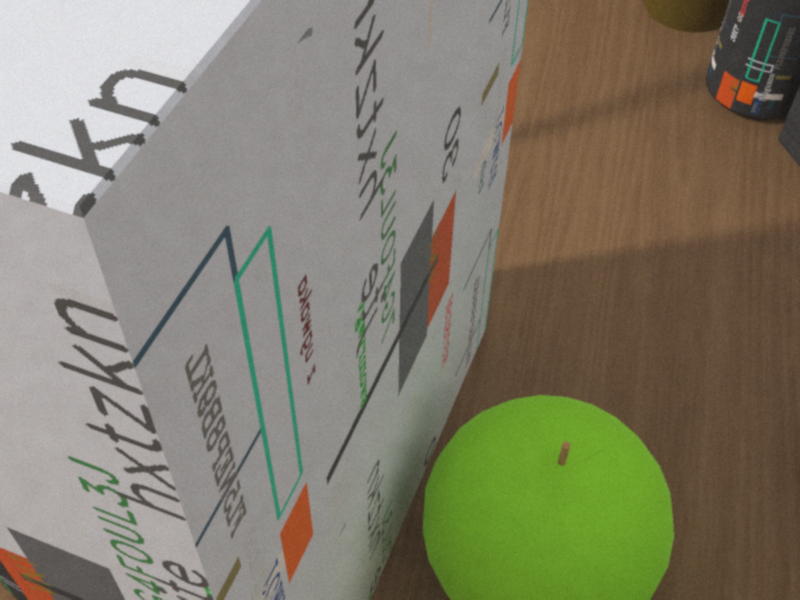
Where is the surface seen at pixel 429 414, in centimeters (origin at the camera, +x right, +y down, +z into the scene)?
(1.1, 4.1, 35.9)

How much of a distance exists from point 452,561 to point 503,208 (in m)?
0.212

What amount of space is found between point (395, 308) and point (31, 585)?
10.9cm

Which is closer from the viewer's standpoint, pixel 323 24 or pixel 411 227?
pixel 323 24

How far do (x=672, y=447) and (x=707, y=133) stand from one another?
0.632ft

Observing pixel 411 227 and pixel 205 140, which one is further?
pixel 411 227

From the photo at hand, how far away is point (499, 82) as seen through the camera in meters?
0.299

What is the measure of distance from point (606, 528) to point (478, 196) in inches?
4.36

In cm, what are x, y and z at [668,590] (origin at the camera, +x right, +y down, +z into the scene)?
(9.7, 10.5, 36.1)

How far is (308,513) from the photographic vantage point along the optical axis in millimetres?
235

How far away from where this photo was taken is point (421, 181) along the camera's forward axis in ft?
0.798

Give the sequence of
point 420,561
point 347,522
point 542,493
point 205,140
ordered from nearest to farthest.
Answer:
point 205,140, point 347,522, point 542,493, point 420,561

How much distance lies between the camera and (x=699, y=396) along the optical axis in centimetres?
41.3

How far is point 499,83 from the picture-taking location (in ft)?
0.982

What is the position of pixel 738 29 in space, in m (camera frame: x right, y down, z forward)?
(0.167, -0.133, 0.491)

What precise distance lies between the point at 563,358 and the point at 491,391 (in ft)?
0.118

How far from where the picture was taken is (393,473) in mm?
326

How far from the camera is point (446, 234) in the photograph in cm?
29.1

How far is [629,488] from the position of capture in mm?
306

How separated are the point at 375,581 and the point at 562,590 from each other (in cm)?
8.3

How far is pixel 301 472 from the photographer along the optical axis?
219mm

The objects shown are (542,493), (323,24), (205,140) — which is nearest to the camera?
(205,140)

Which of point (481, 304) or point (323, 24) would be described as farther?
point (481, 304)
